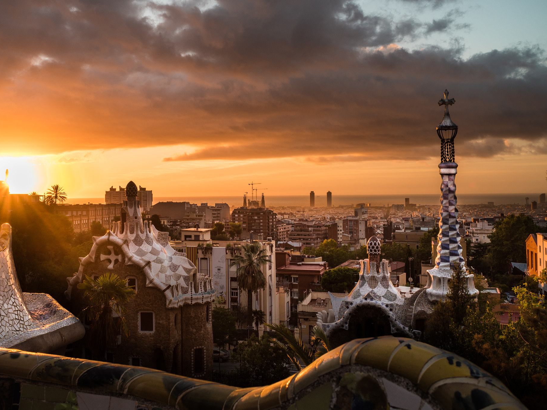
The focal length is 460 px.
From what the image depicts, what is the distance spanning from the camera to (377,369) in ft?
11.5

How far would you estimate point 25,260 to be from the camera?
1082 inches

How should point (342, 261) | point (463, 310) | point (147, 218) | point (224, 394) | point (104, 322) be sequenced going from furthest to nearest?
point (342, 261) > point (147, 218) > point (104, 322) > point (463, 310) > point (224, 394)

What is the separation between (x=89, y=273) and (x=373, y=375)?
65.8 ft

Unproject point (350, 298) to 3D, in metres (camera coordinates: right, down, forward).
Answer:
(2.88, 3.52, 17.34)

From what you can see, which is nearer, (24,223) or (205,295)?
(205,295)

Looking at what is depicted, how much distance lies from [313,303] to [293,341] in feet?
84.9

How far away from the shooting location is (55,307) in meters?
18.5

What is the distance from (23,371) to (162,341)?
1667cm

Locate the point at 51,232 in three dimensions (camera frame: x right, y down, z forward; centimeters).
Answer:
(-1496, 187, 3112)

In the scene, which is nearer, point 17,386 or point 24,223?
point 17,386

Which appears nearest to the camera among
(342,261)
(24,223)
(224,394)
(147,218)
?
(224,394)

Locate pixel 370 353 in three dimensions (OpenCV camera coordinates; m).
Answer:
(0.74, 1.14, 3.53)

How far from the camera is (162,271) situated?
69.8 ft

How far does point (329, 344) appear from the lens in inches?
569

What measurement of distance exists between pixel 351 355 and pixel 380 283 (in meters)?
14.4

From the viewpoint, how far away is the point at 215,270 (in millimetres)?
39887

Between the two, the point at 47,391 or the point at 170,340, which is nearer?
the point at 47,391

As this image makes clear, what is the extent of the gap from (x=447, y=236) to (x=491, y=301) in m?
9.92

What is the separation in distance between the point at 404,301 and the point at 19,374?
1489 cm

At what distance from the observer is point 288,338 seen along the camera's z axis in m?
12.5

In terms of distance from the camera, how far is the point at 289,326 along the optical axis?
43.5m

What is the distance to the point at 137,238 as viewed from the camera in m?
21.6
